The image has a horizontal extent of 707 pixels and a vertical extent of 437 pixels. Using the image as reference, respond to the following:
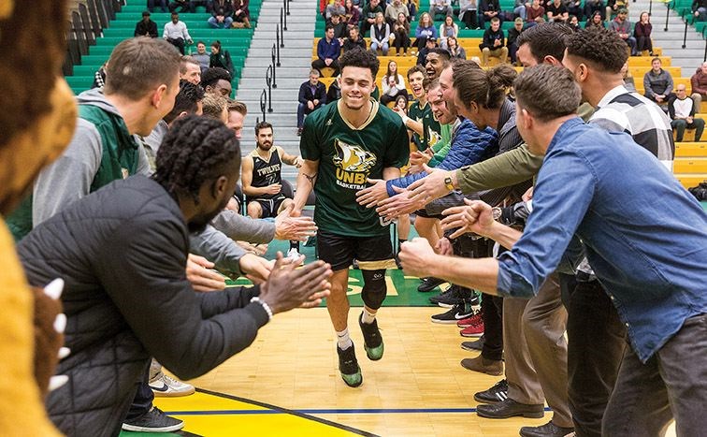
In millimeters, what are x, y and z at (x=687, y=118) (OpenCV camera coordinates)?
(6238, -1867, 14203)

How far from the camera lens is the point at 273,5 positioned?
1923cm

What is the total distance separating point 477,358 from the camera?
5.26 meters

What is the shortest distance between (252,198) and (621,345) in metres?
5.56

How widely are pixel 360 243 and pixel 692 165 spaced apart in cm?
1018

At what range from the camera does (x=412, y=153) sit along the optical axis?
5.28 m

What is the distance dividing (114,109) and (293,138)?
444 inches

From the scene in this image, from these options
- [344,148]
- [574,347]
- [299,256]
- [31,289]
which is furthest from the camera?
[344,148]

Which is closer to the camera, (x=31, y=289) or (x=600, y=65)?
(x=31, y=289)

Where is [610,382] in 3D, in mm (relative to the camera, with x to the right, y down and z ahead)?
(1116, 711, 3309)

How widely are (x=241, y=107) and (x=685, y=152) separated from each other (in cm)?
1062

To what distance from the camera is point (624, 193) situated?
2.55m

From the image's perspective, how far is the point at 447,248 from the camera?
11.8ft

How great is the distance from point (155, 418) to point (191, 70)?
2717mm

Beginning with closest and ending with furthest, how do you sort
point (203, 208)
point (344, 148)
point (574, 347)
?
point (203, 208) → point (574, 347) → point (344, 148)

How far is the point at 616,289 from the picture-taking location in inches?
107

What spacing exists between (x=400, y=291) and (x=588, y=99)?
3893 millimetres

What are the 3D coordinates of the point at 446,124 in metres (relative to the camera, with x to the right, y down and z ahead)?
(0.80, -0.80, 6.53)

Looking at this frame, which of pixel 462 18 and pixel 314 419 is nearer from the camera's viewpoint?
pixel 314 419

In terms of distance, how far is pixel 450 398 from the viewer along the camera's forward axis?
4758 millimetres

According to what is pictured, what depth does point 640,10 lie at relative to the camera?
19.4 m

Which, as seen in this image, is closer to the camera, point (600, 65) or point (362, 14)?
point (600, 65)

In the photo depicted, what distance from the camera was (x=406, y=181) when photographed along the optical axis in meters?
4.65
